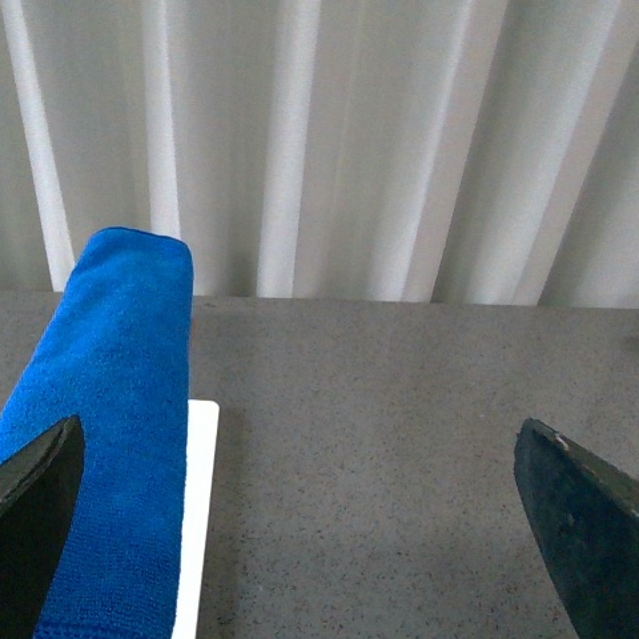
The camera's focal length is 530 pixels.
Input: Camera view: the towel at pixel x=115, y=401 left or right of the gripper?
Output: left
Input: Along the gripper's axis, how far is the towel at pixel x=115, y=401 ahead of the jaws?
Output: about 13.1 centimetres
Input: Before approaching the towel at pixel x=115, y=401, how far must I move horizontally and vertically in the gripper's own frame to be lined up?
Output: 7.3 centimetres left, 9.3 centimetres down
